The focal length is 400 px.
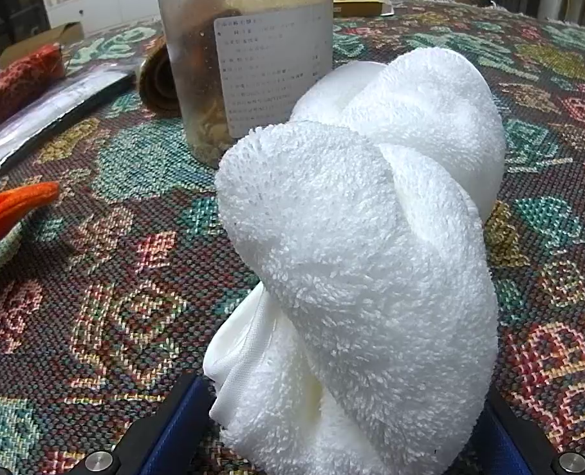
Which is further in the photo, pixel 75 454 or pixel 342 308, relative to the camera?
pixel 75 454

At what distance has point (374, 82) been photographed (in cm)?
12.3

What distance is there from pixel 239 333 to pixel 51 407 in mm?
80

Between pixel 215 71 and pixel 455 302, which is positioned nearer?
pixel 455 302

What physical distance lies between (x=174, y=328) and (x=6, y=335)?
0.266ft

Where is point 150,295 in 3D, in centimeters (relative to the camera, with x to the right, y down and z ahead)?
(-5.2, 2.0, 13.8)

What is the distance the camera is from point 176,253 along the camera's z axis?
0.500 ft

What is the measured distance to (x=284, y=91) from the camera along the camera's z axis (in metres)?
0.160

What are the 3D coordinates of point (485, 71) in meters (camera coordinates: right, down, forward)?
(0.146, -0.134, 0.266)

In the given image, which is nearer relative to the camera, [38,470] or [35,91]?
[38,470]

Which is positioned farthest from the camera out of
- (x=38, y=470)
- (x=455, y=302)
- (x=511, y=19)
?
(x=511, y=19)

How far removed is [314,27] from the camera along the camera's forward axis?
14.8cm

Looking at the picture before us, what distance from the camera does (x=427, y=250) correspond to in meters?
0.062

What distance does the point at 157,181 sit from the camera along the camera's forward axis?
18.6 cm

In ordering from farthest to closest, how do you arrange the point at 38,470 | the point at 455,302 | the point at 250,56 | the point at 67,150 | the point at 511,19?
the point at 511,19, the point at 67,150, the point at 250,56, the point at 38,470, the point at 455,302

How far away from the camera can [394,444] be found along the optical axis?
0.062 meters

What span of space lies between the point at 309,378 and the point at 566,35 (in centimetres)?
56.9

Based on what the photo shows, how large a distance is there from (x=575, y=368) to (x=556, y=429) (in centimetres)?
2.5

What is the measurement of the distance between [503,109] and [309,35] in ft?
0.478

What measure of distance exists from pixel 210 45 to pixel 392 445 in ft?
0.482

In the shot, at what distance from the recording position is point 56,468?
0.307 ft

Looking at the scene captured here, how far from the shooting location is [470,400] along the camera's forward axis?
0.198ft

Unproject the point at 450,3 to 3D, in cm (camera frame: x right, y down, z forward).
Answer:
(20.4, -32.6, 44.5)
